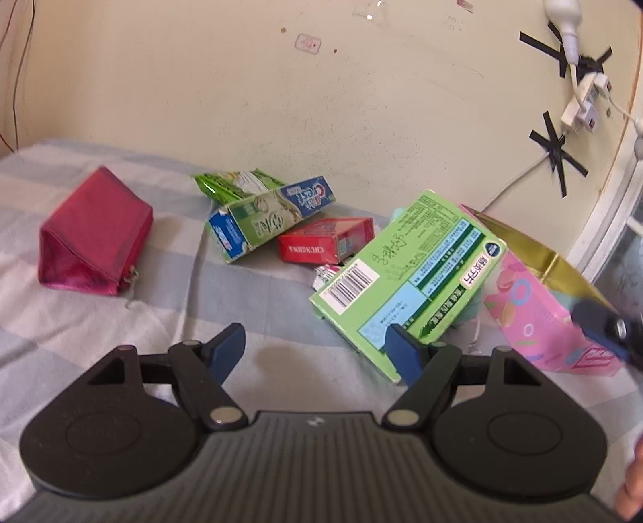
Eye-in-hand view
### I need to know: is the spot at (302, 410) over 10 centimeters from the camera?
yep

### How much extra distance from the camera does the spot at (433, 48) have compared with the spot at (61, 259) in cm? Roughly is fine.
19 centimeters

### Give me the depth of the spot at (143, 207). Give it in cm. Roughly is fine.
22 centimeters

